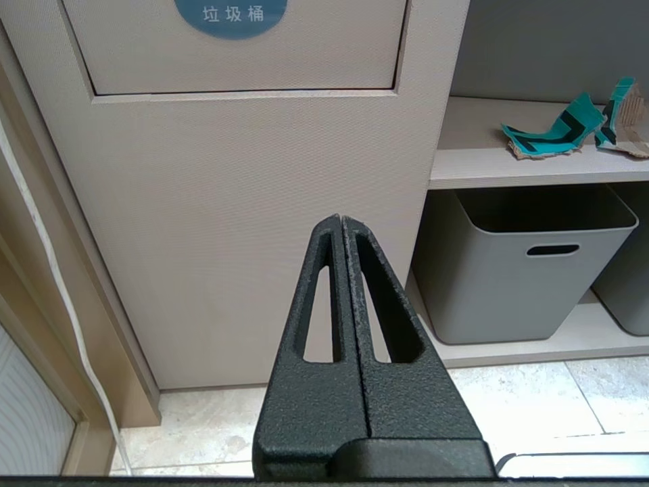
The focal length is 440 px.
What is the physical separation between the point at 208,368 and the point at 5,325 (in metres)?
0.334

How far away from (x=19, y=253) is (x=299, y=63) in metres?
0.362

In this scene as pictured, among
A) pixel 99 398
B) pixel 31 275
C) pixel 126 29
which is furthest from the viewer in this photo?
pixel 99 398

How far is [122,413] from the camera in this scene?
2.393 feet

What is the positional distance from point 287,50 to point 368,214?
219mm

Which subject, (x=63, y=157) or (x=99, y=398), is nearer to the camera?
(x=63, y=157)

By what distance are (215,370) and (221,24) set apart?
0.560 meters

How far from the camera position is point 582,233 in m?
0.654

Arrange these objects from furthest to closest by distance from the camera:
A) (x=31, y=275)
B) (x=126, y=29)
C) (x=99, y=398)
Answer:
1. (x=99, y=398)
2. (x=31, y=275)
3. (x=126, y=29)

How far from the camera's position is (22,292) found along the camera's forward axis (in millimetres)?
491

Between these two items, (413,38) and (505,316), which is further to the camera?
(505,316)

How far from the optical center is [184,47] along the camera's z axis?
40.2 centimetres

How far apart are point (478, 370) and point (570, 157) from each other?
45.1 centimetres

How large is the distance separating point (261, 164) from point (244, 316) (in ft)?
0.887

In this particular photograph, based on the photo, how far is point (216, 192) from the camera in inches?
19.70

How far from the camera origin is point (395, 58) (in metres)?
0.432

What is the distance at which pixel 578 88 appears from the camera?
687mm

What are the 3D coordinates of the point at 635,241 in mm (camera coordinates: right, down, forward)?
(572, -3, 834)

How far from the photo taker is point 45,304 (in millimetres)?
526

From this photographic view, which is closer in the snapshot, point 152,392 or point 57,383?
point 57,383

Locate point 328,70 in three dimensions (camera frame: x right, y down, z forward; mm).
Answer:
(3, -170, 433)

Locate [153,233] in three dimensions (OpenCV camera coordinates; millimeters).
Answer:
(-210, -13, 529)

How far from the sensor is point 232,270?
1.936ft
